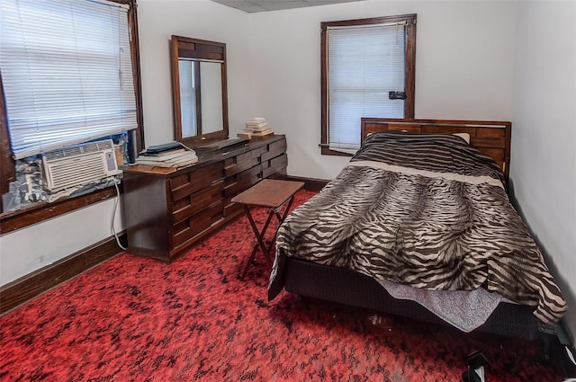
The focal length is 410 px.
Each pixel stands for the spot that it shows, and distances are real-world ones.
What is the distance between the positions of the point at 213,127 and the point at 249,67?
3.48ft

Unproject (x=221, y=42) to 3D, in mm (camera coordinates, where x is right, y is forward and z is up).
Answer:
(-677, 4234, 1519)

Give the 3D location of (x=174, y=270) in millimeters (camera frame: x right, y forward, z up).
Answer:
(-807, 2934, -561)

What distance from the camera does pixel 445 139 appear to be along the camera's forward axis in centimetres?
353

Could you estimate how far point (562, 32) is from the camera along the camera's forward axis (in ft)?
7.03

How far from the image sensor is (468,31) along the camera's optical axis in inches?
148

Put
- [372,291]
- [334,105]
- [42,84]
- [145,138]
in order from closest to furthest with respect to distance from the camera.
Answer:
1. [372,291]
2. [42,84]
3. [145,138]
4. [334,105]

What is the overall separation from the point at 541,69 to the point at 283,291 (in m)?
2.15

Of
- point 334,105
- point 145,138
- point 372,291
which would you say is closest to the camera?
point 372,291

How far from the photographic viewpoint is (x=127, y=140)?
3217 millimetres

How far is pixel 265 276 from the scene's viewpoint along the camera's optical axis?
2.81 meters

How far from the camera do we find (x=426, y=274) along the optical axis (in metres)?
1.92

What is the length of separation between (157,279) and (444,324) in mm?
1823

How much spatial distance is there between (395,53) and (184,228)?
8.63 ft

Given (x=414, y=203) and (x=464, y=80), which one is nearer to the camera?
(x=414, y=203)

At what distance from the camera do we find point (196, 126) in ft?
12.9

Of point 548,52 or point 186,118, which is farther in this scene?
point 186,118

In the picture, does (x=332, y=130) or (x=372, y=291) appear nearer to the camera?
(x=372, y=291)

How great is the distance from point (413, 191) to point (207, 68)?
2.34 m

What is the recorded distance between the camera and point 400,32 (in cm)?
402

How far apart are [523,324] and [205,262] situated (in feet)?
6.73

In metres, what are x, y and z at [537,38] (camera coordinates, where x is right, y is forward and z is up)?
(1.66, 2.75, 1.02)

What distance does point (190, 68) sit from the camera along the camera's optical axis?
3.76 m
